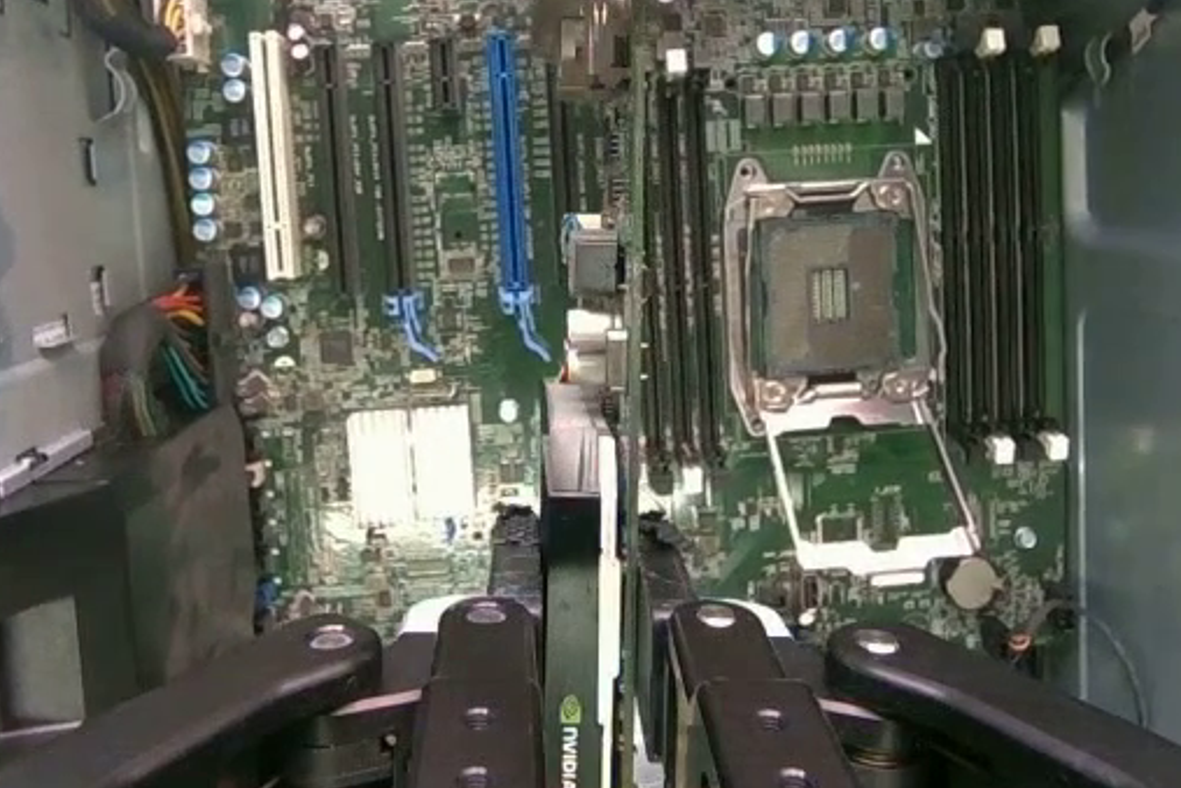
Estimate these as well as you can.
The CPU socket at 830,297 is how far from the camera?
34 centimeters
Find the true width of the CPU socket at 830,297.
8 centimeters
